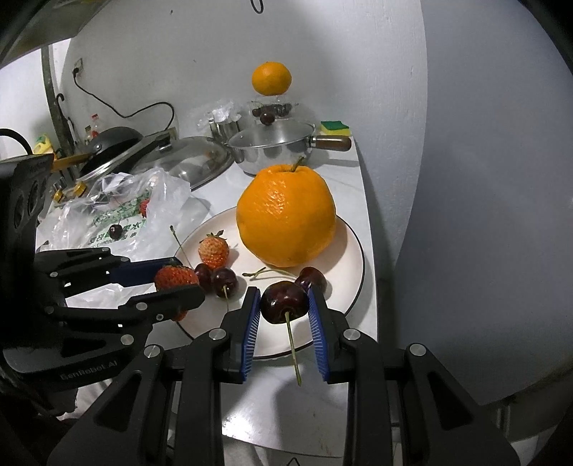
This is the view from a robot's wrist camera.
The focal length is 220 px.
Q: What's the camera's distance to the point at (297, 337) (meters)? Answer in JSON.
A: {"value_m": 0.157}
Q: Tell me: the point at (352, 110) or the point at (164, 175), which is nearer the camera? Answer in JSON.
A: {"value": "point at (164, 175)"}
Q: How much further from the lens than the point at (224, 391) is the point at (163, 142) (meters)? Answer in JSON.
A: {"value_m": 0.297}
